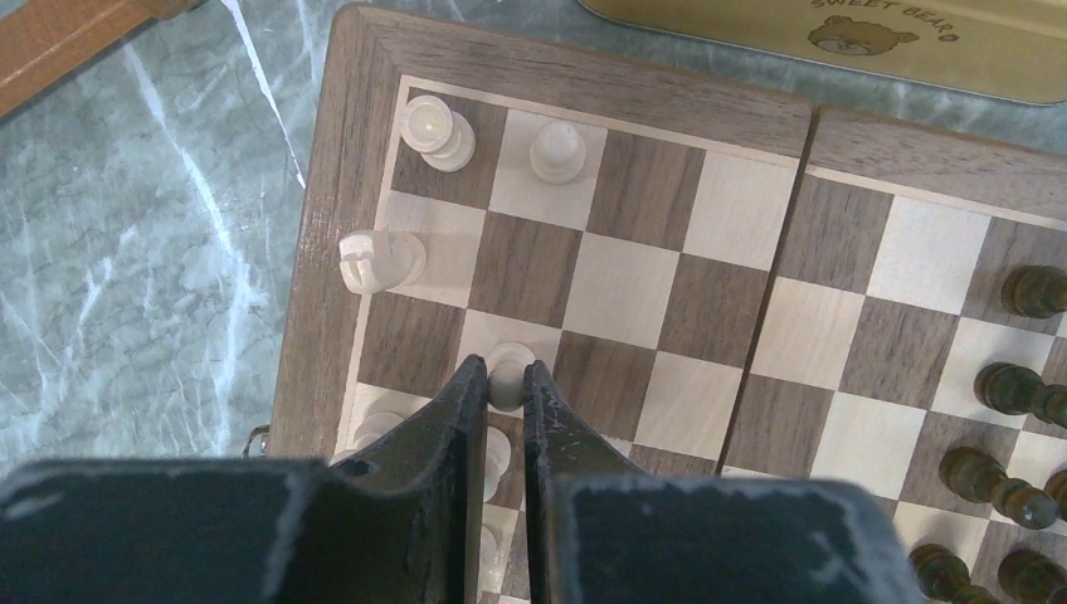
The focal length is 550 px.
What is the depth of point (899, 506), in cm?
17.2
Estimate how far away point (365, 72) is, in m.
0.160
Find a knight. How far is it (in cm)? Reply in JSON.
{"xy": [378, 262], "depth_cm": 13.3}
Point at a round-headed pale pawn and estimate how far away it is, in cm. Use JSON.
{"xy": [507, 375], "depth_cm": 15.0}
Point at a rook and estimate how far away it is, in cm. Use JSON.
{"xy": [434, 126], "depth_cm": 13.2}
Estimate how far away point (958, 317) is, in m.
0.164
